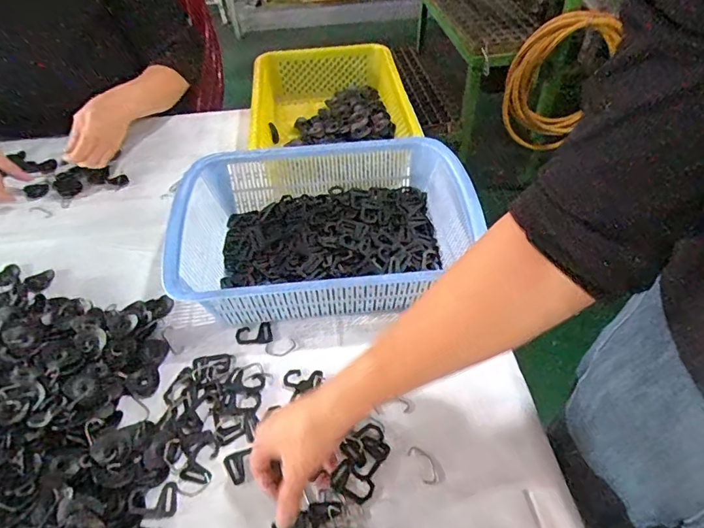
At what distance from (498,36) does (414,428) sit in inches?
49.56

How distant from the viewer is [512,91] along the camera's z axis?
1.33m

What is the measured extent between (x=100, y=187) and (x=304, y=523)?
2.008 feet

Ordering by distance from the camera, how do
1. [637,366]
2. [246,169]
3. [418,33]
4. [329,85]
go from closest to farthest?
[637,366]
[246,169]
[329,85]
[418,33]

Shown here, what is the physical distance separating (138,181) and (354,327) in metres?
0.46

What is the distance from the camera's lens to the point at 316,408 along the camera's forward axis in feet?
1.14

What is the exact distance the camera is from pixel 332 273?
1.875 ft

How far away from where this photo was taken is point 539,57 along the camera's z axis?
1265mm

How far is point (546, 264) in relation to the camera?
307 millimetres

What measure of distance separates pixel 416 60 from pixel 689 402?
159.4cm

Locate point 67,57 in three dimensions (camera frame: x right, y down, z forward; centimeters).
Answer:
(-49.1, -35.5, 79.3)

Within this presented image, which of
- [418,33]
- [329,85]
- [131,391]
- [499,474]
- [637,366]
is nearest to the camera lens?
[637,366]

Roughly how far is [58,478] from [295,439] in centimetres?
24.1

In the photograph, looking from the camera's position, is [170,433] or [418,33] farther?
[418,33]

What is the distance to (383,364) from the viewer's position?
0.34m

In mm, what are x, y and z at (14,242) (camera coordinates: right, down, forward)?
(-492, -32, 672)

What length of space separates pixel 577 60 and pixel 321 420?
1324 millimetres

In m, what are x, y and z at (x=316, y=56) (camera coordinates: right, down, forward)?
(-0.069, -0.404, 0.897)

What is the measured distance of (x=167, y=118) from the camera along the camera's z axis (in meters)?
0.86

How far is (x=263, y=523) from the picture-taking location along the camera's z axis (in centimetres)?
41.7

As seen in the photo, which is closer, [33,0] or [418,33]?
[33,0]

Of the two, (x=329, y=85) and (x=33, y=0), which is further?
(x=329, y=85)

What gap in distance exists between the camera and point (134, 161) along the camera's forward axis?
0.78 m
